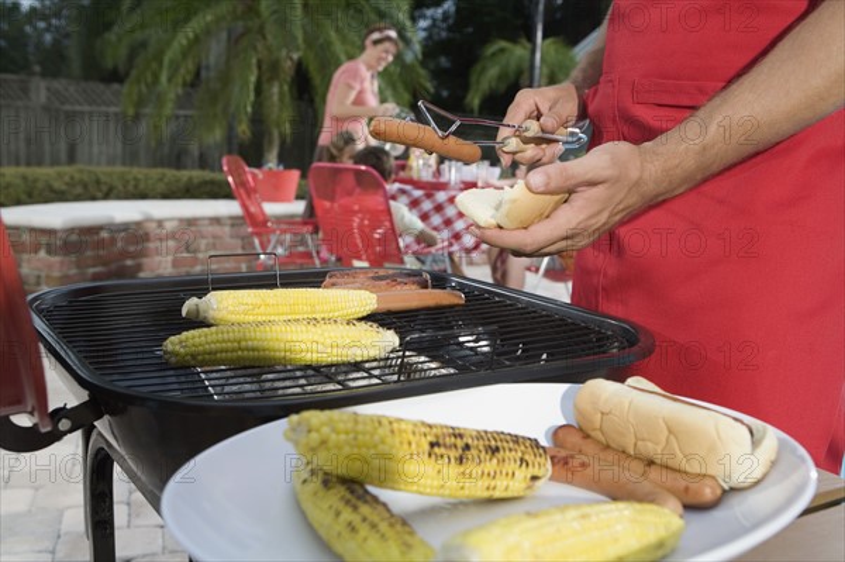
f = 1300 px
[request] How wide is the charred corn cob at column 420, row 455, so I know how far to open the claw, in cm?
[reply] Around 4.2 centimetres.
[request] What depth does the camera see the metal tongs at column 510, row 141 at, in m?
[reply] Around 1.201 metres.
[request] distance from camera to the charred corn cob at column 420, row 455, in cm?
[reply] Around 83.0 centimetres.
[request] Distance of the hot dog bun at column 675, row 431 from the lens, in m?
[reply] Around 0.887 metres.
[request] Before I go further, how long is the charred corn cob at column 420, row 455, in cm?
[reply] Around 17.2 centimetres.
